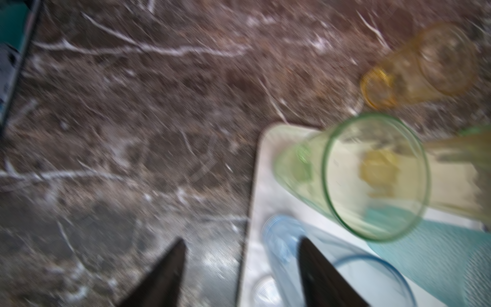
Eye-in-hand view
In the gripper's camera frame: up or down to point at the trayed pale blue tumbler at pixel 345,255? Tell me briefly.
Down, in its own frame.
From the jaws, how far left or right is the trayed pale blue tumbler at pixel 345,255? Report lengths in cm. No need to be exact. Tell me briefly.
For the trayed pale blue tumbler at pixel 345,255: 7 cm right.
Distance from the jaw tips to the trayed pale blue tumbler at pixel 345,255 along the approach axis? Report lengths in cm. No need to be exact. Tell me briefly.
1 cm or so.
